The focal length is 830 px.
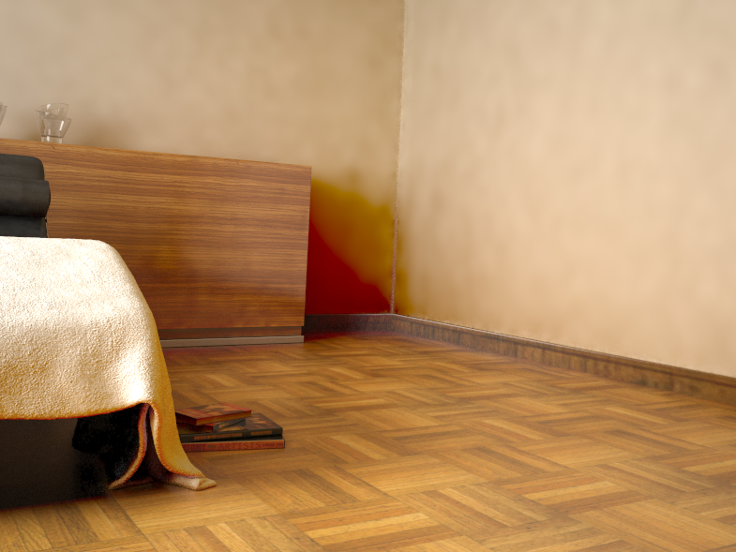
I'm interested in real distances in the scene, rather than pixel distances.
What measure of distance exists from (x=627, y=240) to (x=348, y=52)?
216 cm

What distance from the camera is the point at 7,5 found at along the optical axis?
3.88m

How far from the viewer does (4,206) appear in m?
2.84

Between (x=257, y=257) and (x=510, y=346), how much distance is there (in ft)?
4.30

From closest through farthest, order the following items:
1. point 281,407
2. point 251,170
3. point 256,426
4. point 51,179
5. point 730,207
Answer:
1. point 256,426
2. point 281,407
3. point 730,207
4. point 51,179
5. point 251,170

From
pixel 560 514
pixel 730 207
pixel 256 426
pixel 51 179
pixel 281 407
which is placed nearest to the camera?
pixel 560 514

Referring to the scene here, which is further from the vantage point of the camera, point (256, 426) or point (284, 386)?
point (284, 386)

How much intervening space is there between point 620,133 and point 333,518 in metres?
2.36

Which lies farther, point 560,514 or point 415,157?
point 415,157

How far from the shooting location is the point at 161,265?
12.7 feet

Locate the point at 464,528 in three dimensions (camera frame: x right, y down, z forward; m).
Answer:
(0.19, 0.48, 1.64)

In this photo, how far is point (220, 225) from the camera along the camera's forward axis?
401cm

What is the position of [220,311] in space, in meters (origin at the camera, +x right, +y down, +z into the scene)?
(-0.70, 0.16, 4.04)

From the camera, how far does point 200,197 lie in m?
3.95

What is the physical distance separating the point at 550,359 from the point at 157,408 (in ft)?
8.07

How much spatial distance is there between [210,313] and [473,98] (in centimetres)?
175

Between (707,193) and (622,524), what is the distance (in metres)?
1.77

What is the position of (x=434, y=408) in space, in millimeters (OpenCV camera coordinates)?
(219, 428, 2757)

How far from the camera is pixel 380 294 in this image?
498 centimetres

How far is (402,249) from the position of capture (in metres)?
4.94

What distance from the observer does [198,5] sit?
432 cm

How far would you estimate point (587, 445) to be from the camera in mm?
2316

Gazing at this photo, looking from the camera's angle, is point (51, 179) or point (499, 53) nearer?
point (51, 179)
